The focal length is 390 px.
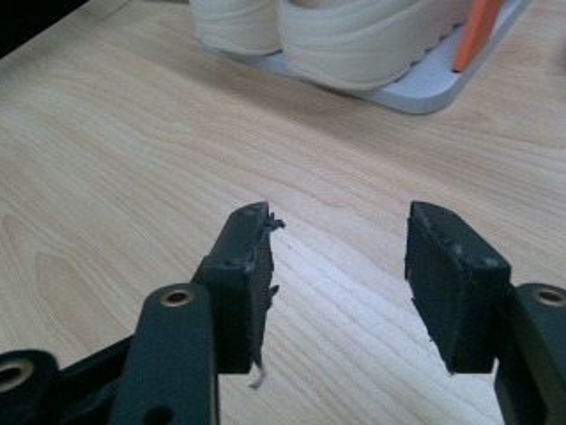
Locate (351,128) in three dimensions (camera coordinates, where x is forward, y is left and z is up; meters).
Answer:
(0.241, -0.044, 0.053)

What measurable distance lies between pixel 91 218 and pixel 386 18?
0.221 metres

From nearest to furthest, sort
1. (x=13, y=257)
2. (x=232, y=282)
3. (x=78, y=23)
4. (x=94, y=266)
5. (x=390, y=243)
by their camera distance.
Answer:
(x=232, y=282) < (x=390, y=243) < (x=94, y=266) < (x=13, y=257) < (x=78, y=23)

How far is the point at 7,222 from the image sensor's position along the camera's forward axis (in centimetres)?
28.5

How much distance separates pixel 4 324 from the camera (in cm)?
23.1

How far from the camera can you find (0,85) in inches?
16.59

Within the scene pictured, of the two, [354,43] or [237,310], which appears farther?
[354,43]

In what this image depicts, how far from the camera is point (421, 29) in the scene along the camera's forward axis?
0.222 metres

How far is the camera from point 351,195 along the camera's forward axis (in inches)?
8.33

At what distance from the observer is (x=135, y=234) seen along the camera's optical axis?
24.2cm

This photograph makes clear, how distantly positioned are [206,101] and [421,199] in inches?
7.30

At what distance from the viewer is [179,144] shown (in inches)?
11.06

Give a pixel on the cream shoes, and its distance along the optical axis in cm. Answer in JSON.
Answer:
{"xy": [324, 30], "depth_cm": 21.1}

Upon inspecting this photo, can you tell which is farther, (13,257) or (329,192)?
(13,257)

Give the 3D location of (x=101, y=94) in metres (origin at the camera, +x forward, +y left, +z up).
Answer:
(0.353, 0.161, 0.105)

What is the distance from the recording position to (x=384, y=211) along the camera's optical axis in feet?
0.654

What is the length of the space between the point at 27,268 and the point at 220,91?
0.588 feet

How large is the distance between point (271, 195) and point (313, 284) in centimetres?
6.4
